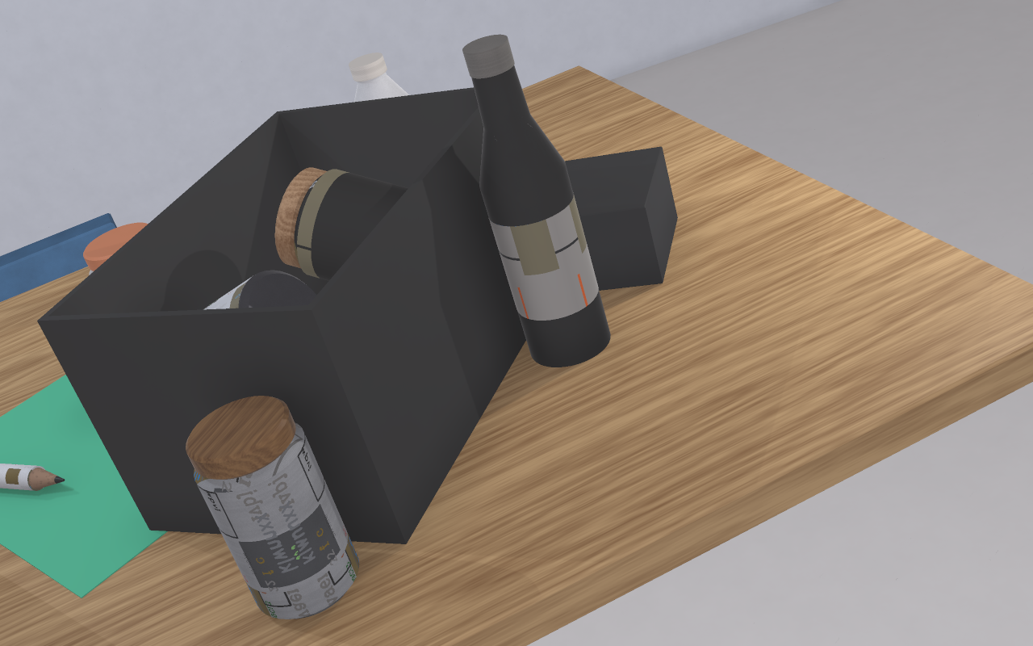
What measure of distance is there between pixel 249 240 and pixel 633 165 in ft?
0.993

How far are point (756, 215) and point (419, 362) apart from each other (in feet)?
1.157

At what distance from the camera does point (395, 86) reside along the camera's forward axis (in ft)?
3.426

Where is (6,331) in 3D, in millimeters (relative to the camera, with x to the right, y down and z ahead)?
(-491, 8, 1183)

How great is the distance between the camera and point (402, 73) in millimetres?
3556

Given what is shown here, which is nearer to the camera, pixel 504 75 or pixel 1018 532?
pixel 504 75

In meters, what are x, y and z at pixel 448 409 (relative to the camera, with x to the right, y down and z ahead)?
(-0.044, 0.056, 0.801)

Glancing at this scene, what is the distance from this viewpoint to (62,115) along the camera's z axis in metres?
3.386

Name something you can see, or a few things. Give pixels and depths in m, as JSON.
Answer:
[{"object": "bottle", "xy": [534, 217], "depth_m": 0.811}]

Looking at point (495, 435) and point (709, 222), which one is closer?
point (495, 435)

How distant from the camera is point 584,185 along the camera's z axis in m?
0.959

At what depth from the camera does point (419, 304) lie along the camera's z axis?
0.770 metres

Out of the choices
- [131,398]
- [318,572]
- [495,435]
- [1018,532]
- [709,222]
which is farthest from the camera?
[1018,532]

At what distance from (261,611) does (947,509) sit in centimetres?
135.4

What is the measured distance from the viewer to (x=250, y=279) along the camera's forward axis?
770mm

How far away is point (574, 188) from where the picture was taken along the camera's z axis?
3.147 ft

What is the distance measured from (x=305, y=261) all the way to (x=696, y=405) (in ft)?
0.934

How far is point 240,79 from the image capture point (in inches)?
136.05
